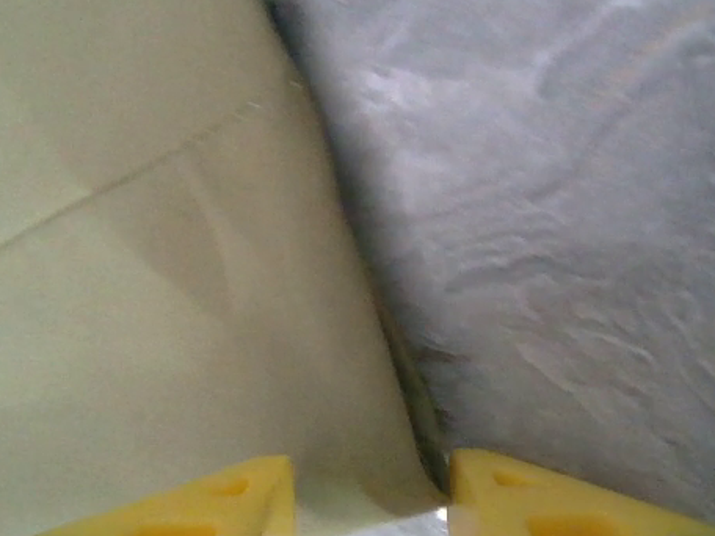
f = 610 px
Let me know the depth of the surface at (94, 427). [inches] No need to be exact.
It's 6 inches away.
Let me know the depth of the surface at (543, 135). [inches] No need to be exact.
It's 3 inches away.
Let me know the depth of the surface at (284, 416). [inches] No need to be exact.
It's 4 inches away.
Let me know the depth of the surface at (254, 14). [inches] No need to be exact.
It's 4 inches away.
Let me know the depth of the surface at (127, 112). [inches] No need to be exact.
It's 5 inches away.
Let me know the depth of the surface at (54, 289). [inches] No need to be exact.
It's 6 inches away.
